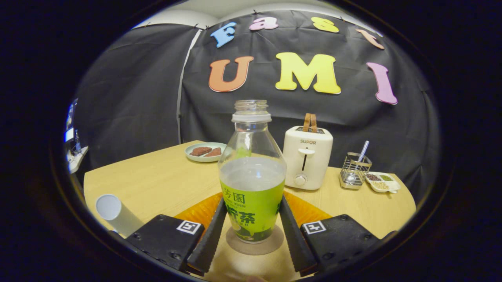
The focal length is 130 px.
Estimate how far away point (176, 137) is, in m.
0.862
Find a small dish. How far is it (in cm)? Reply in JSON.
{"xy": [213, 145], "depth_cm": 61.7}
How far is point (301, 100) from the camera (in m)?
0.517
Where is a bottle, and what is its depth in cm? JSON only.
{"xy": [251, 163], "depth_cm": 9.8}
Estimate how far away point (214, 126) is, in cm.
72.8
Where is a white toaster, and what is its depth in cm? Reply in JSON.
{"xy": [307, 145], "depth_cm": 27.9}
